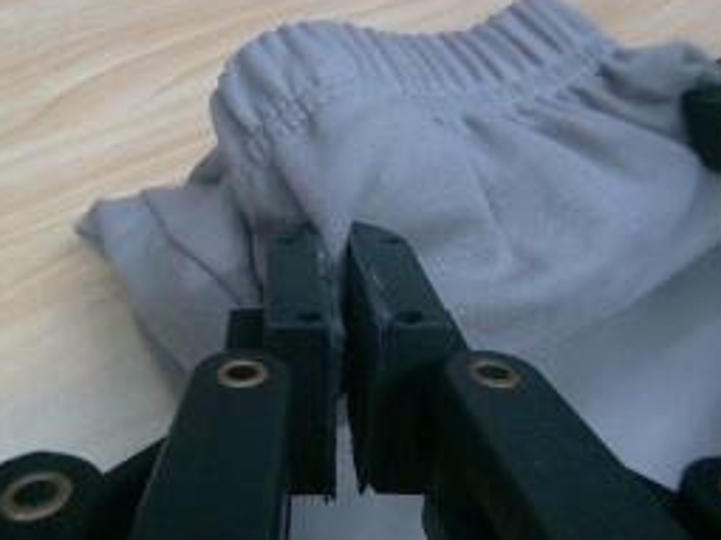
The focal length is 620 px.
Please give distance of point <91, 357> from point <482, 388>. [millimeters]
132 millimetres
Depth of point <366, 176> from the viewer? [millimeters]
112 millimetres
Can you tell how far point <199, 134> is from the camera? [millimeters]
220 millimetres
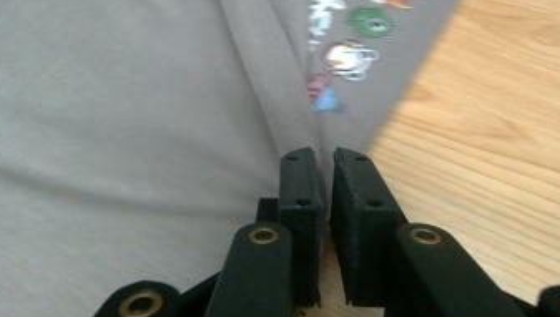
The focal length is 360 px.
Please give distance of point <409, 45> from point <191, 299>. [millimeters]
124 millimetres
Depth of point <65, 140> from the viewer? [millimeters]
125 millimetres
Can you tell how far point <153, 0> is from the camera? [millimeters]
164 millimetres
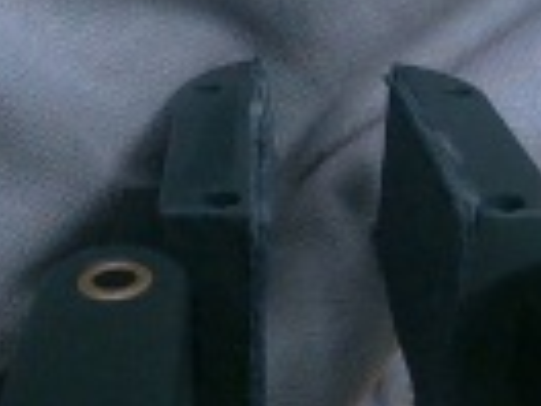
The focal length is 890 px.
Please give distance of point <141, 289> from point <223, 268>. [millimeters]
9 millimetres
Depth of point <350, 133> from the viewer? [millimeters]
120 millimetres
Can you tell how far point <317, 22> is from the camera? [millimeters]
112 millimetres
